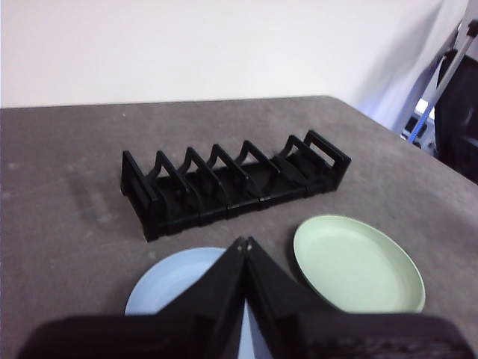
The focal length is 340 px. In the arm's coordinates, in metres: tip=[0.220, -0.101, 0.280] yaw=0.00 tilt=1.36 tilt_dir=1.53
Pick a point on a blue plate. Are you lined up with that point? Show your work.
Blue plate: at (175, 280)
Spot straight below the gripper: below the picture
Gap right in the picture ≈ -0.033 m
Gap up in the picture ≈ 0.192 m
Picture right, in the arm's axes = (cos(yaw), sin(yaw)) = (cos(0.00), sin(0.00)) = (1.000, 0.000)
Picture up, in the arm's axes = (-sin(yaw), cos(yaw)) = (0.000, 1.000)
Move = gap right · picture right + gap up · picture up = -0.033 · (1.000, 0.000) + 0.192 · (0.000, 1.000) = (-0.033, 0.192) m
New position = tip + move = (0.220, -0.101) + (-0.033, 0.192) = (0.187, 0.091) m
Length of the move = √((-0.033)² + 0.192²) = 0.195 m
Lined up (within 0.02 m)? 0.195 ≥ 0.02, so no
